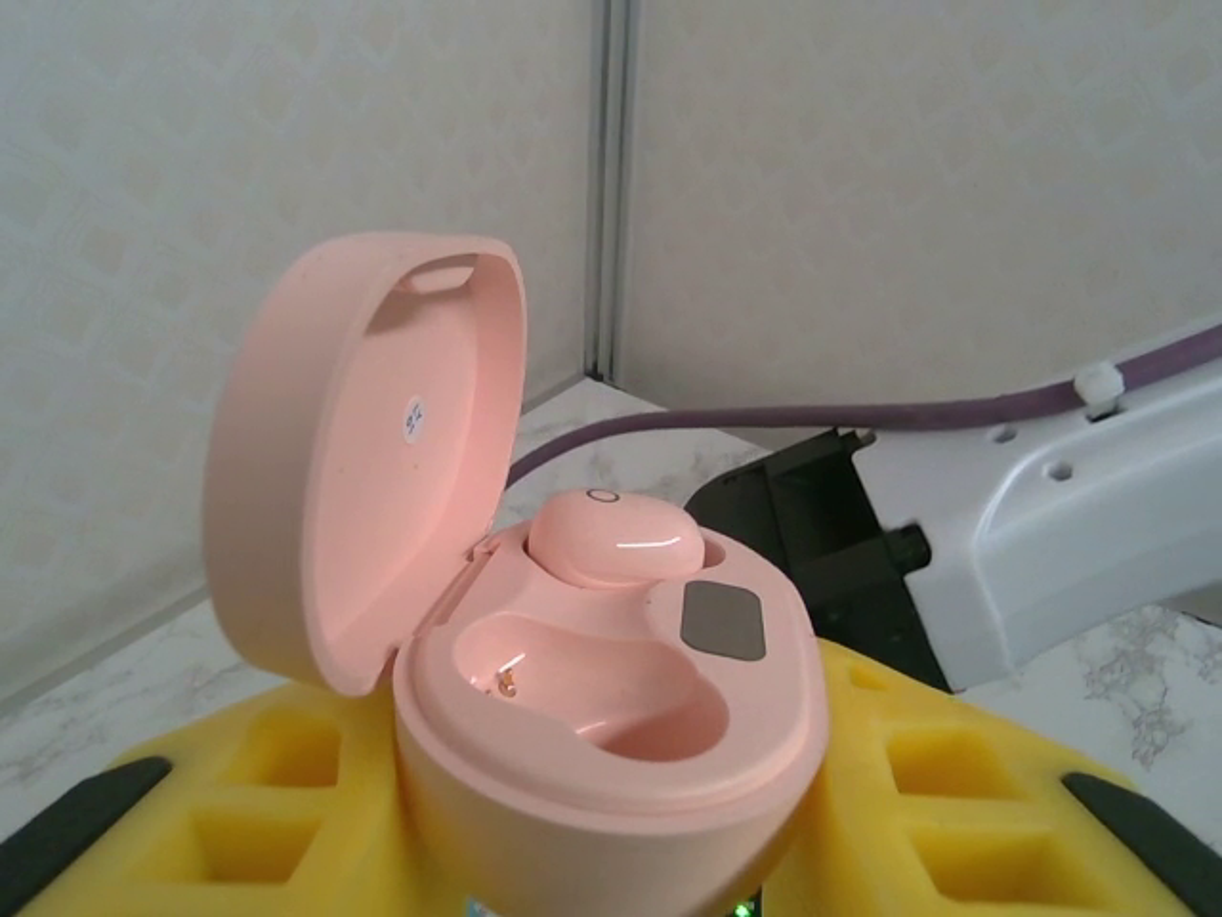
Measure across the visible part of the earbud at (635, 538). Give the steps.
Actual size ≈ 2.2 cm
Edge pixels: (529, 538), (701, 538)
Apparent size = 701 − 529 = 172 px
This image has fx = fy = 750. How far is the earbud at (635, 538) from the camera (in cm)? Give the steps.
Depth = focal length × actual size ÷ apparent size = 750 × 2.2 ÷ 172 = 9.6 cm
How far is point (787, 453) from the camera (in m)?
0.227
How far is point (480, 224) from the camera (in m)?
0.704
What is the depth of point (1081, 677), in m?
0.547
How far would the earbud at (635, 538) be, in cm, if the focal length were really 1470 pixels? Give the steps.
Depth = focal length × actual size ÷ apparent size = 1470 × 2.2 ÷ 172 = 18.8 cm
